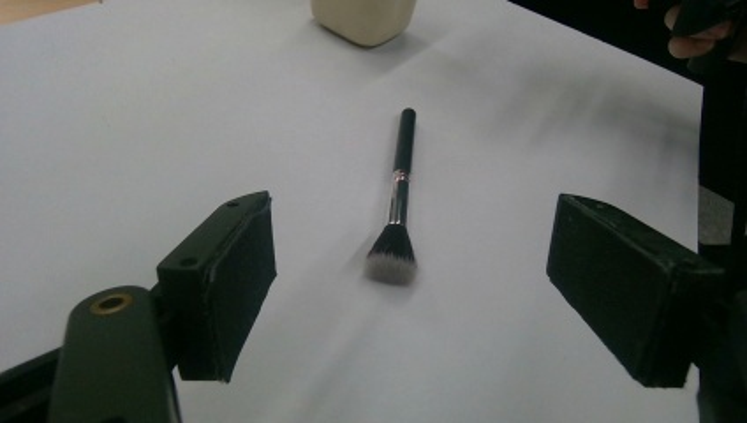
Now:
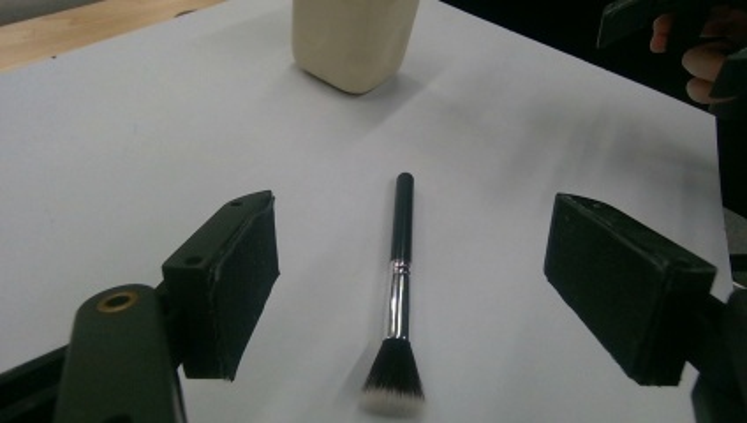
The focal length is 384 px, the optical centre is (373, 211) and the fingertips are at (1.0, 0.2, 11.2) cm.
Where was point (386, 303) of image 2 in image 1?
[388, 203]
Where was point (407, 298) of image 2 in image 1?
[406, 199]
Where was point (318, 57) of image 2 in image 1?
[334, 12]
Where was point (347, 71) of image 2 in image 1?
[360, 23]
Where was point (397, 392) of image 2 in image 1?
[394, 255]
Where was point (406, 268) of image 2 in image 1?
[406, 177]
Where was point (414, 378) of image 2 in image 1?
[410, 250]
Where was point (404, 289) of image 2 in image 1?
[403, 191]
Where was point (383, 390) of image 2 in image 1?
[382, 254]
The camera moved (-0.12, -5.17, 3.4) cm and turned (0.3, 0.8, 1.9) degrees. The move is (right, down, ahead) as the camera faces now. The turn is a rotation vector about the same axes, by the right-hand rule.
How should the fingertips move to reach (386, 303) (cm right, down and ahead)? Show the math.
In image 1: (388, 203)
Lens distortion: small
With the camera's turn undone = (388, 203) rotated by (-0.3, -0.8, -1.9) degrees = (382, 205)
Parallax in y = 205 - 303 = -98 px
Pixels from centre = 205 - 211 = -6 px
Depth = (focal length * move down - pixels from centre * move ahead) / parallax = (384 * (-5.17) - (-6) * 3.4) / (-98) = (-1985.28 - (-20.4)) / (-98) = -1964.88 / (-98) = 20.0 cm
Right of the camera = (x - centre x) * depth / focal length = (386 - 373) * 20.0 / 384 = 0.7 cm
Down from the camera = (y - centre y) * depth / focal length = (303 - 211) * 20.0 / 384 = 4.8 cm
Offset = (right, down, depth) - fingertips = (0.7, 4.8, 20.0) - (1.0, 0.2, 11.2) = (-0.3, 4.6, 8.8) cm
If I closed now, would that point be between the fingertips? no
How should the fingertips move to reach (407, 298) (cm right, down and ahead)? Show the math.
In image 1: (406, 199)
Lens distortion: small
With the camera's turn undone = (406, 199) rotated by (-0.3, -0.8, -1.9) degrees = (400, 200)
Parallax in y = 200 - 298 = -98 px
Pixels from centre = 200 - 211 = -11 px
Depth = (focal length * move down - pixels from centre * move ahead) / parallax = (384 * (-5.17) - (-11) * 3.4) / (-98) = (-1985.28 - (-37.4)) / (-98) = -1947.88 / (-98) = 19.9 cm
Right of the camera = (x - centre x) * depth / focal length = (407 - 373) * 19.9 / 384 = 1.8 cm
Down from the camera = (y - centre y) * depth / focal length = (298 - 211) * 19.9 / 384 = 4.5 cm
Offset = (right, down, depth) - fingertips = (1.8, 4.5, 19.9) - (1.0, 0.2, 11.2) = (0.8, 4.3, 8.7) cm
If I closed now, would that point be between the fingertips? no
